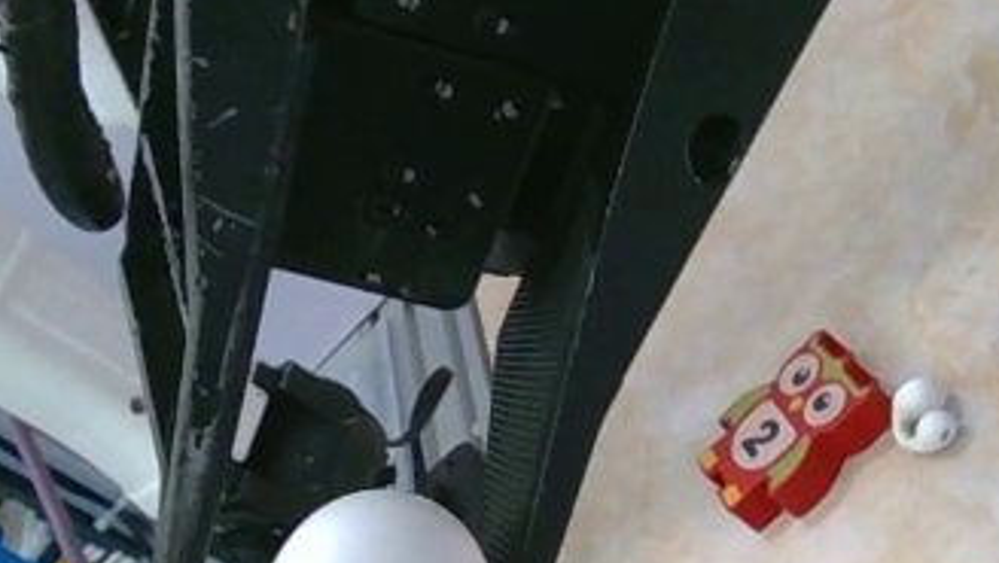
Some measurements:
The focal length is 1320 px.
Camera distance of the red owl block?
0.480 m
Tell me the actual length of the red owl block.
0.071 m
